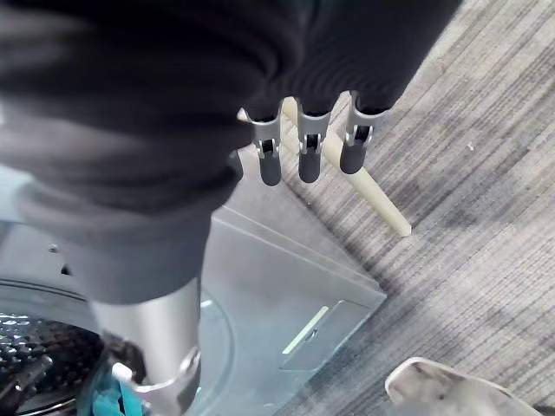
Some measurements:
How far apart are the surface at 231,203 and the surface at 549,222 in real space, point to point?
Roughly 0.431 m

How far apart are the surface at 184,215 and the surface at 381,25 in real space, point to point?
Roughly 0.065 m

How far apart are the surface at 292,92 and the surface at 550,175 in real space, point to point?
Roughly 0.494 m

How far does the surface at 231,203 lie from the point of view of this shot?
Roughly 0.284 m

